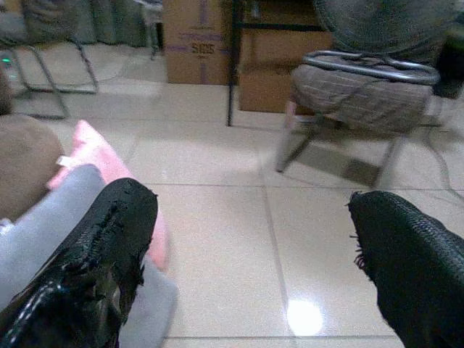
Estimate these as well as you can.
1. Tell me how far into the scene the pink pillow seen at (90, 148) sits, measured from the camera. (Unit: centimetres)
about 65 cm
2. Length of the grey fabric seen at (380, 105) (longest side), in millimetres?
about 356 mm
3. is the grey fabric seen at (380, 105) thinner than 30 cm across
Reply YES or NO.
YES
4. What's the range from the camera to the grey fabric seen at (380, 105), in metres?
about 0.81 m
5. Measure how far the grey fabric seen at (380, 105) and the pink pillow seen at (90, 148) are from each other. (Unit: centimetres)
about 75 cm
